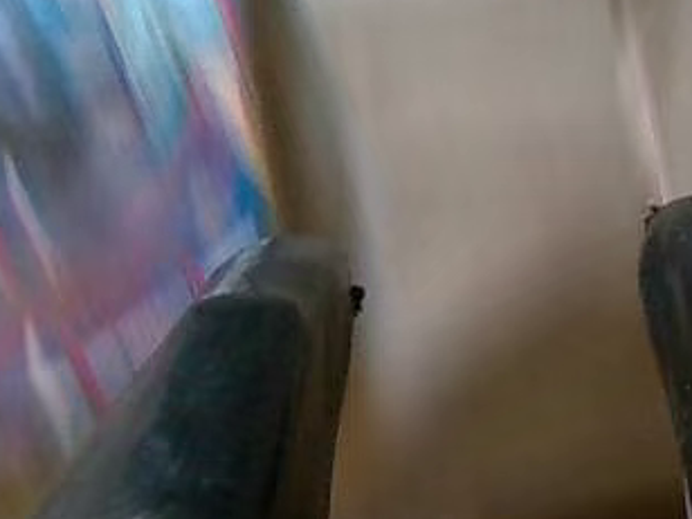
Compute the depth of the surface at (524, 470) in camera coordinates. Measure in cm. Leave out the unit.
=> 25.9
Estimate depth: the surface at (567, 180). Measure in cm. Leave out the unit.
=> 24.7
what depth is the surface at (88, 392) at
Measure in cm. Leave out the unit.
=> 27.4
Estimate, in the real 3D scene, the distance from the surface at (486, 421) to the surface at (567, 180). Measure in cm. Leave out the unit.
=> 7.2
